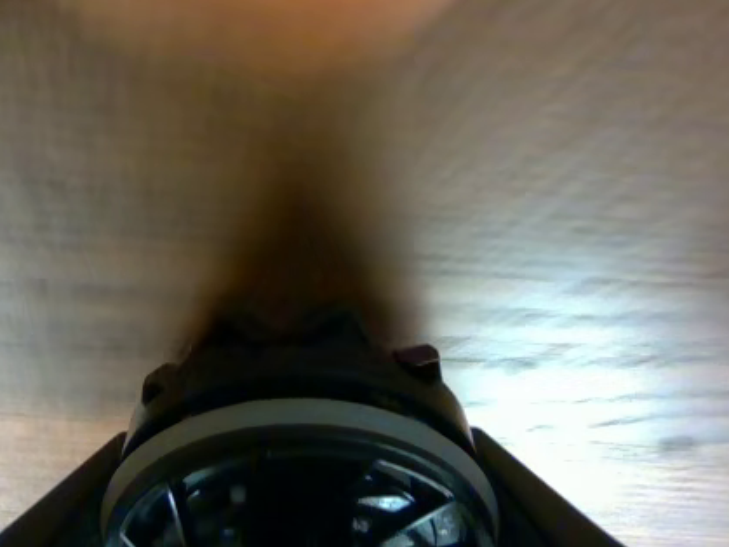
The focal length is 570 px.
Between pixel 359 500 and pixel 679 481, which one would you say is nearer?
pixel 359 500

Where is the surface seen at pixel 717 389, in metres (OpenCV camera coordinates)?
(0.075, 0.025, 0.129)

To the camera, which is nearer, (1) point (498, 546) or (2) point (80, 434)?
(1) point (498, 546)

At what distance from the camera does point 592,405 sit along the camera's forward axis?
12.6 cm

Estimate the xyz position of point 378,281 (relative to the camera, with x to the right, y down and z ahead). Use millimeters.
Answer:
(2, 1, 104)

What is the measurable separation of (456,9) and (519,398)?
0.077m

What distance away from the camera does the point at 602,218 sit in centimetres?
10.5

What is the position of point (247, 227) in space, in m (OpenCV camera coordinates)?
(-0.020, -0.008, 0.095)

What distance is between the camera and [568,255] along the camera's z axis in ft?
0.351

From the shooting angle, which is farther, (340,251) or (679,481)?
(679,481)

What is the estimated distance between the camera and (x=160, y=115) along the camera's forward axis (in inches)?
3.31

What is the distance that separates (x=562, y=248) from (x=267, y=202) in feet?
0.177

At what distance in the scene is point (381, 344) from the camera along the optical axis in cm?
11.0

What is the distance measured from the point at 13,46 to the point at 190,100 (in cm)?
2.6

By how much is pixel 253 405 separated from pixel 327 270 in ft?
0.107

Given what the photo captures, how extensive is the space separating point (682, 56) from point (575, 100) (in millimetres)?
18

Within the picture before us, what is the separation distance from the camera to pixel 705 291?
0.116 metres

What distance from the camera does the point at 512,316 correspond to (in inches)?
4.39

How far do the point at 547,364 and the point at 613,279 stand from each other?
2.1 centimetres

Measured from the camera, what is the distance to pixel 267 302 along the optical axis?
0.335ft

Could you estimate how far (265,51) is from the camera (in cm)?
8.2

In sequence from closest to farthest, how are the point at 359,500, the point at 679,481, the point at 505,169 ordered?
1. the point at 359,500
2. the point at 505,169
3. the point at 679,481

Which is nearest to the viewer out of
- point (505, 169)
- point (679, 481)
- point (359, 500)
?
point (359, 500)
